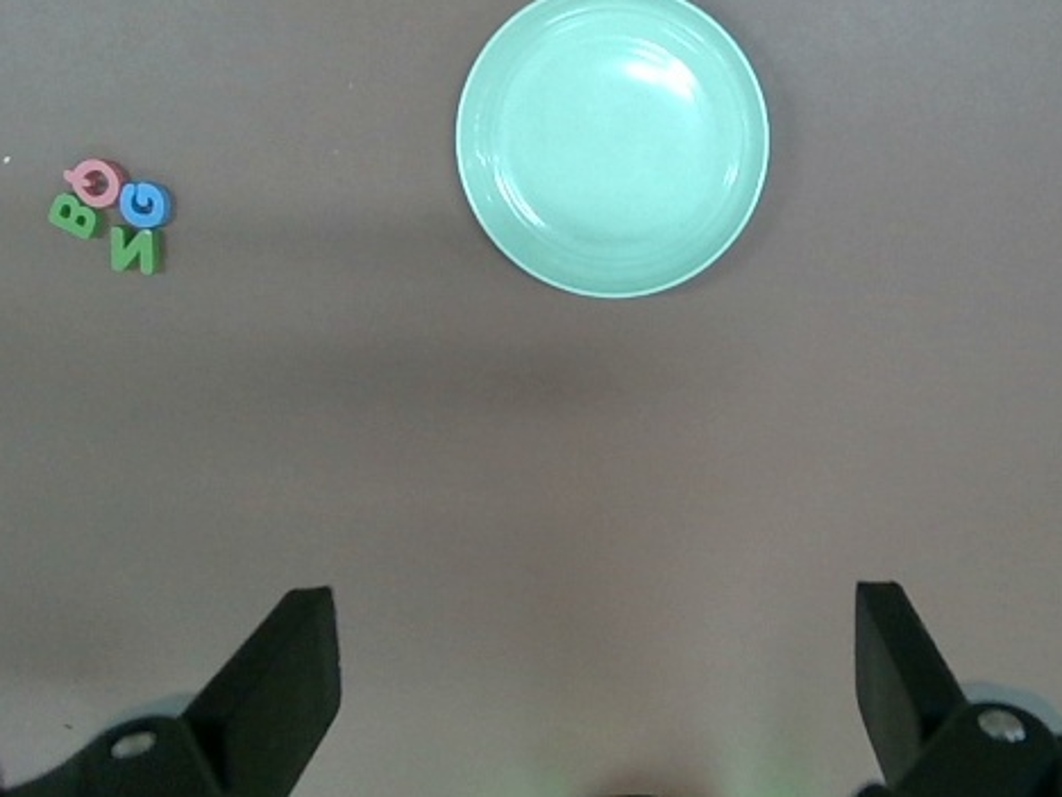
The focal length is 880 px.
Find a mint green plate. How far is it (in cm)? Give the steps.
Pixel: (611, 116)
Opposite edges: (457, 139), (768, 139)
Size in the image = 768 - 457 = 311 px
Physical size ≈ 19.8 cm
Depth = focal length * physical size / size in the image = 880 * 19.8 / 311 = 56.0 cm
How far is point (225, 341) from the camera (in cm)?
61.9
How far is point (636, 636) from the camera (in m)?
0.65
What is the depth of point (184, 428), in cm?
63.4
